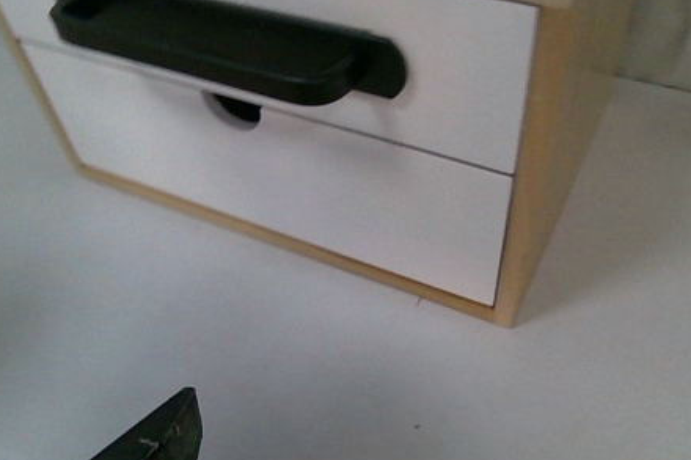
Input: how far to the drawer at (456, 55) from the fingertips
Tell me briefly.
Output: The drawer at (456, 55) lies roughly 18.5 centimetres from the fingertips.
